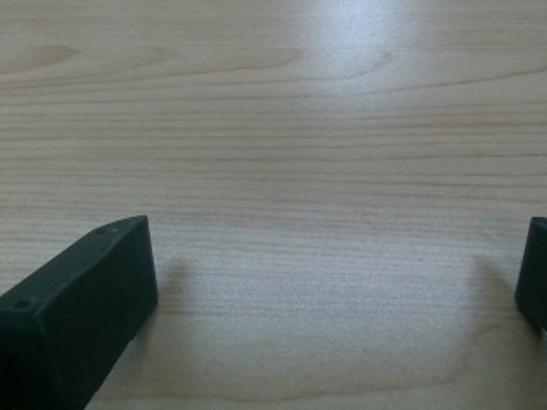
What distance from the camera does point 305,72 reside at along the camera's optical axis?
132mm

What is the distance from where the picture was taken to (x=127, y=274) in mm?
75

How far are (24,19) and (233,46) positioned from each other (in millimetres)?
86

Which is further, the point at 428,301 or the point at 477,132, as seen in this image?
the point at 477,132

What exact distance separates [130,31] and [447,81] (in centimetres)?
12.0

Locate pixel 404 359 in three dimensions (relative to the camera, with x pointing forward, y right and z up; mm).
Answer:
(87, 32, -37)

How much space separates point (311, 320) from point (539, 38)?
13.6cm

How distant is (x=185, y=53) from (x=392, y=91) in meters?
0.08

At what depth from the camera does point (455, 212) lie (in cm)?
10.3

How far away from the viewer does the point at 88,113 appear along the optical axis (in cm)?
13.0

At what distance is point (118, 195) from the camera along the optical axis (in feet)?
0.37

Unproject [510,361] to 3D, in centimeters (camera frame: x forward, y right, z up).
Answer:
(8.4, 5.7, -3.8)

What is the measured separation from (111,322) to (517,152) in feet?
0.39

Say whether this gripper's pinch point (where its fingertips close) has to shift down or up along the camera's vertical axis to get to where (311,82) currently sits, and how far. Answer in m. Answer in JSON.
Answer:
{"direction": "up", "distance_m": 0.049}

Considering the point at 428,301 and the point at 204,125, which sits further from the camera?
the point at 204,125

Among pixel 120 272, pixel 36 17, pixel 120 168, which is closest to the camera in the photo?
pixel 120 272

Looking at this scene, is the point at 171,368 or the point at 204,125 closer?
the point at 171,368

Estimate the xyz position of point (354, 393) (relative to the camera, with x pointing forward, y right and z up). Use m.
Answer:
(0.085, 0.019, -0.044)

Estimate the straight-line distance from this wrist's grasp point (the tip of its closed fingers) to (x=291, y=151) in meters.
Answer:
0.03

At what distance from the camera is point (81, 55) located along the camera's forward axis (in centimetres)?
14.3

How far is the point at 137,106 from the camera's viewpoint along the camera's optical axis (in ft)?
0.42

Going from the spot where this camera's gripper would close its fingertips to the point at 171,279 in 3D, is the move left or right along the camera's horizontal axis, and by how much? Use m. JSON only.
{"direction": "left", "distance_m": 0.045}

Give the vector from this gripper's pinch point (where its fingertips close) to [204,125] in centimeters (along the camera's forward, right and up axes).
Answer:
(1.3, -4.0, 3.2)

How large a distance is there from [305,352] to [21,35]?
158mm

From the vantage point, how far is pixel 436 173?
0.11m

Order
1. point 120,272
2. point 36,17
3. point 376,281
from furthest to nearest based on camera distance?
1. point 36,17
2. point 376,281
3. point 120,272

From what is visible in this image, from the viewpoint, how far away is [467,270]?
95 millimetres
